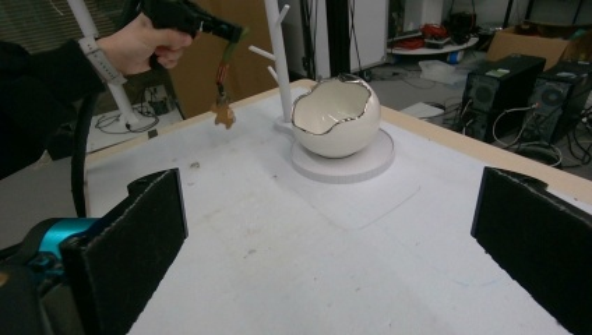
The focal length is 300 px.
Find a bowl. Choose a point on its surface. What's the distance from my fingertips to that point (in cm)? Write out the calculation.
Where the fingertips would meet: pixel (319, 184), depth ≈ 11.2 cm
Bowl: pixel (335, 112), depth ≈ 49.4 cm
Ahead = object depth − fingertip depth = 49.4 − 11.2 = 38.2 cm
Right of the fingertips ≈ 5.6 cm
Down from the fingertips ≈ -9.6 cm
Total distance = √(ahead² + right² + down²) = √(38.2² + 5.6² + (-9.6)²) = 39.8 cm
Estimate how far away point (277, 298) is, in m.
0.301
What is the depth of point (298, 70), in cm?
226.5
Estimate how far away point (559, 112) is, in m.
1.360
